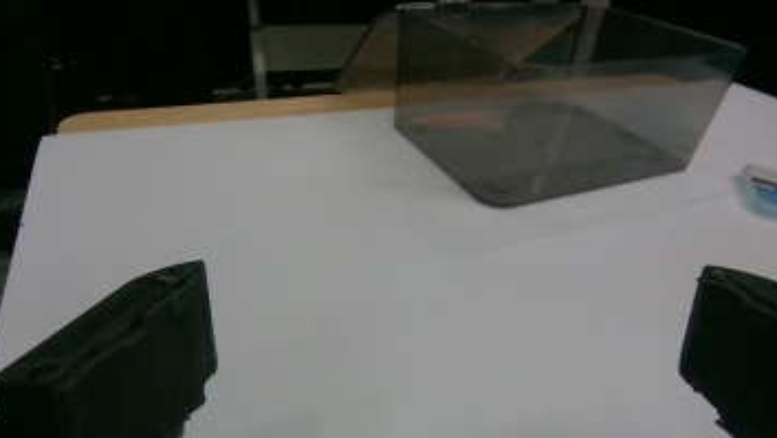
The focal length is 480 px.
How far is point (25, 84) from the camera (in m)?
1.161
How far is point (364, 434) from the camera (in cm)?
19.3
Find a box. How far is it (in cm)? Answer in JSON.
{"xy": [560, 95], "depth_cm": 29.8}
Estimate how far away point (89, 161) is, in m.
0.342
